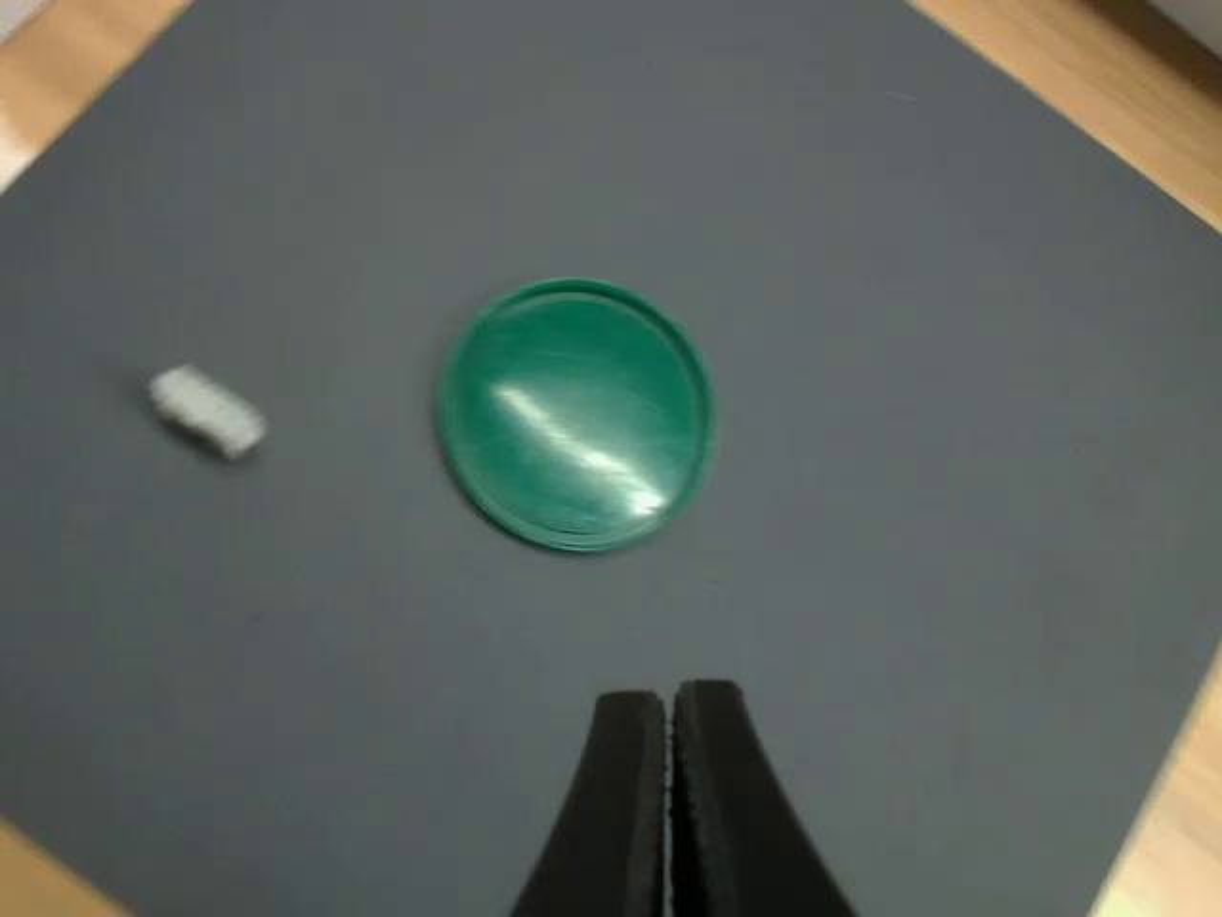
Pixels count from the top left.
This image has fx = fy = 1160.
Q: Do you know how wide the green lid is?
A: 8.9 cm
Q: How far is it from the white terminal at pixel (203, 409) over to the green lid at pixel (575, 413)?
A: 11.1 cm
